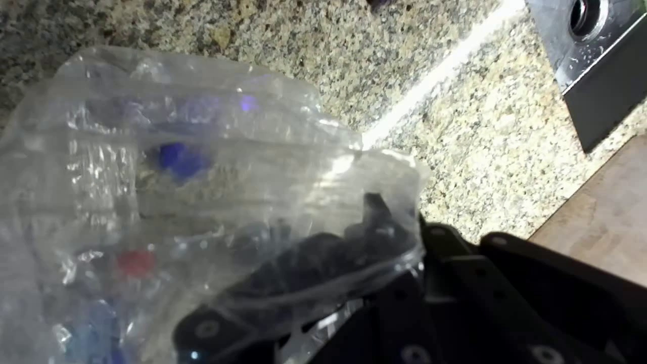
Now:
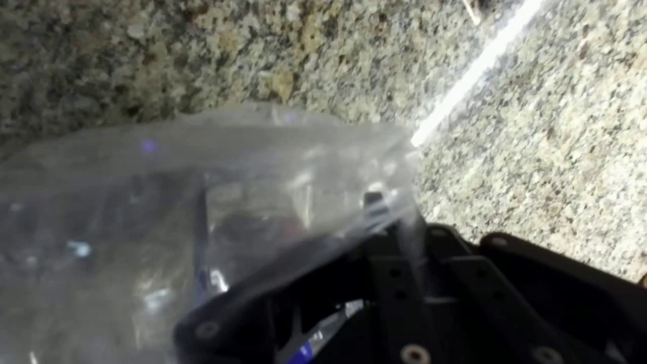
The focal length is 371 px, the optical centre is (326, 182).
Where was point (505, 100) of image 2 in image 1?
[389, 83]
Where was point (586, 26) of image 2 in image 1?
[449, 40]
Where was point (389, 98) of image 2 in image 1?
[301, 63]
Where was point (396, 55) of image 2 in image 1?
[307, 33]
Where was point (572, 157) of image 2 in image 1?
[443, 140]
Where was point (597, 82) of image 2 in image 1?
[459, 84]
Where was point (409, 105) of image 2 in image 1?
[316, 72]
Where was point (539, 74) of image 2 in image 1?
[415, 69]
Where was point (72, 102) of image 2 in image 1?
[64, 17]
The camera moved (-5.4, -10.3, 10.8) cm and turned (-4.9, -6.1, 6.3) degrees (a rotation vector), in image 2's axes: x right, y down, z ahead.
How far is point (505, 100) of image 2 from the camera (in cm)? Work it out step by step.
In image 1: (389, 83)
Lens distortion: small
Corrected for the turn = (389, 83) rotated by (4.9, 6.1, -6.3) degrees = (419, 36)
Disparity in x = 419 - 505 = -86 px
Pixels from centre = 419 - 326 = 93 px
Depth = (focal length * move right - pixels from centre * move ahead) / disparity = (371 * (-5.4) - 93 * 10.8) / (-86) = (-2003.4 - 1004.4) / (-86) = -3007.8 / (-86) = 35.0 cm
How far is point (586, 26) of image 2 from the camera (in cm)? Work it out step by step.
In image 1: (449, 40)
Lens distortion: small
Corrected for the turn = (449, 40) rotated by (4.9, 6.1, -6.3) degrees = (481, -21)
Disparity in x = 481 - 586 = -105 px
Pixels from centre = 481 - 326 = 155 px
Depth = (focal length * move right - pixels from centre * move ahead) / disparity = (371 * (-5.4) - 155 * 10.8) / (-105) = (-2003.4 - 1674) / (-105) = -3677.4 / (-105) = 35.0 cm
